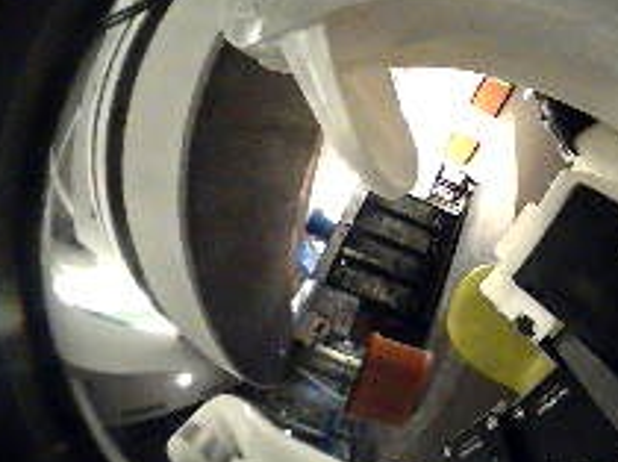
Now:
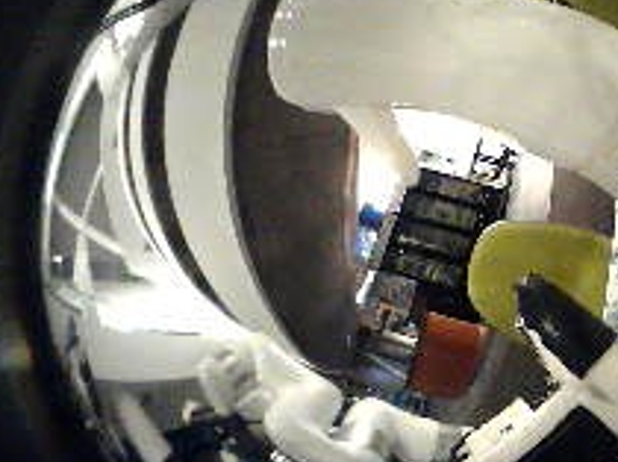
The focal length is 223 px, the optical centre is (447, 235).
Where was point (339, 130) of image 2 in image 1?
[305, 130]
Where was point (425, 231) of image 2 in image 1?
[376, 247]
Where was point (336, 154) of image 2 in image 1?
[297, 154]
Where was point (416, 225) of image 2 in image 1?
[367, 240]
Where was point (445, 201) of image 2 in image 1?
[400, 219]
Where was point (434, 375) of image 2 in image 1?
[375, 400]
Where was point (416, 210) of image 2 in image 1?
[369, 224]
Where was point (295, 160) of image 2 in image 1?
[256, 150]
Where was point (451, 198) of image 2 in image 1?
[407, 217]
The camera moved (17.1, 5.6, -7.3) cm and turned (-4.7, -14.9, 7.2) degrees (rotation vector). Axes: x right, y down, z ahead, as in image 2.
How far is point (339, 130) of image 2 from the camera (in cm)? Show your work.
Same point in image 1: (305, 130)
Lens distortion: too large to triangulate
Estimated depth: about 222.6 cm
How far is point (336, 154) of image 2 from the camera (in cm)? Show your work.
Same point in image 1: (297, 154)
Lens distortion: too large to triangulate
Estimated depth: about 232.8 cm
